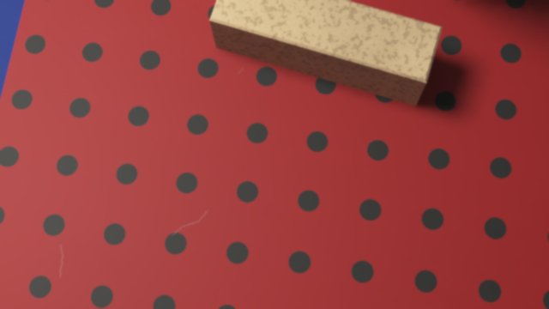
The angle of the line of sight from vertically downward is 15°.
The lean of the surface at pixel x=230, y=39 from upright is 0°.
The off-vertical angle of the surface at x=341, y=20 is 90°.
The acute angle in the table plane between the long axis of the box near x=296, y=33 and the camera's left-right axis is 18°.
